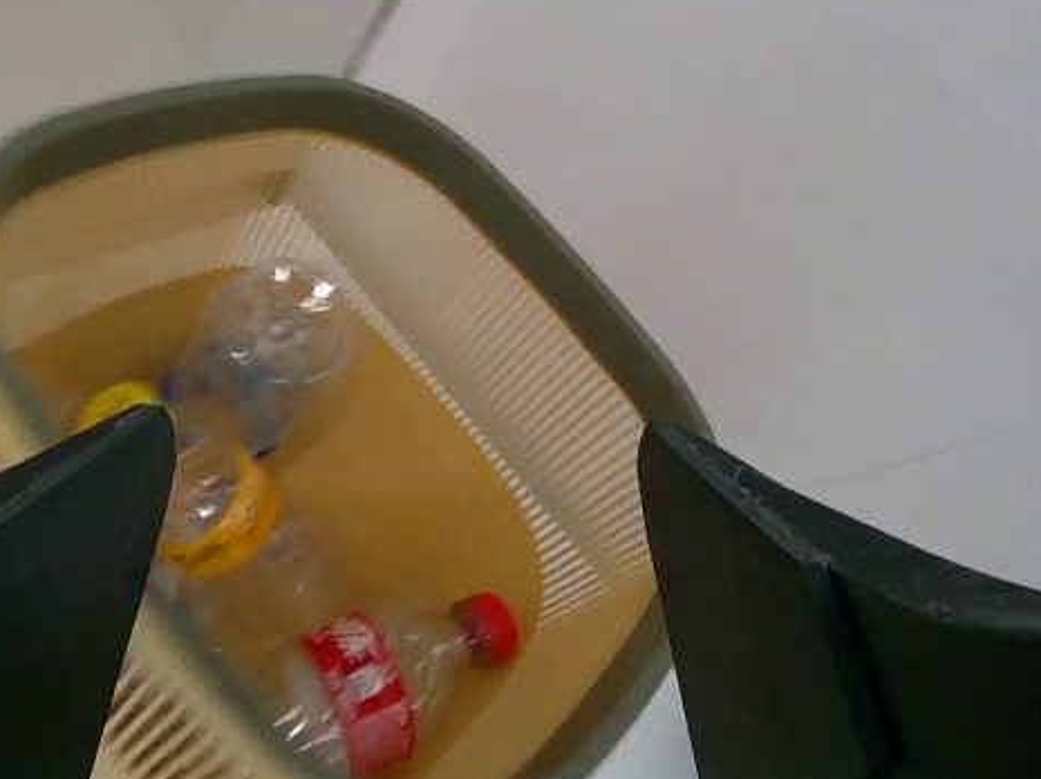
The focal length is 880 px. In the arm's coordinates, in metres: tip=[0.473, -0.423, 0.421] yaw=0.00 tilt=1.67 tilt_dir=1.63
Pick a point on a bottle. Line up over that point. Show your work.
Bottle: at (354, 692)
Going straight down, the gripper lands at: (213, 651)
Error right in the image ≈ 0.085 m
Error up in the image ≈ 0.050 m (measured parallel to the ground, though from here the point appears below the landing spot)
Image right, in the arm's axes = (cos(yaw), sin(yaw)) = (cos(0.00), sin(0.00)) = (1.000, 0.000)
Image up, in the arm's axes = (-sin(yaw), cos(yaw)) = (0.000, 1.000)
Move = error right · image right + error up · image up = 0.085 · (1.000, 0.000) + 0.050 · (0.000, 1.000) = (0.085, 0.050) m
Target = tip + move = (0.473, -0.423) + (0.085, 0.050) = (0.558, -0.373) m
Length of the move = √(0.085² + 0.050²) = 0.099 m
Already lined up (within 0.02 m)? 0.099 ≥ 0.02, so no
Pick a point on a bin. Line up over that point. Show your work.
Bin: at (504, 386)
Going straight down, the gripper lands at: (213, 651)
Error right in the image ≈ 0.125 m
Error up in the image ≈ 0.184 m
Image right, in the arm's axes = (cos(yaw), sin(yaw)) = (cos(0.00), sin(0.00)) = (1.000, 0.000)
Image up, in the arm's axes = (-sin(yaw), cos(yaw)) = (0.000, 1.000)
Move = error right · image right + error up · image up = 0.125 · (1.000, 0.000) + 0.184 · (0.000, 1.000) = (0.125, 0.184) m
Target = tip + move = (0.473, -0.423) + (0.125, 0.184) = (0.598, -0.239) m
Length of the move = √(0.125² + 0.184²) = 0.222 m
Already lined up (within 0.02 m)? 0.222 ≥ 0.02, so no
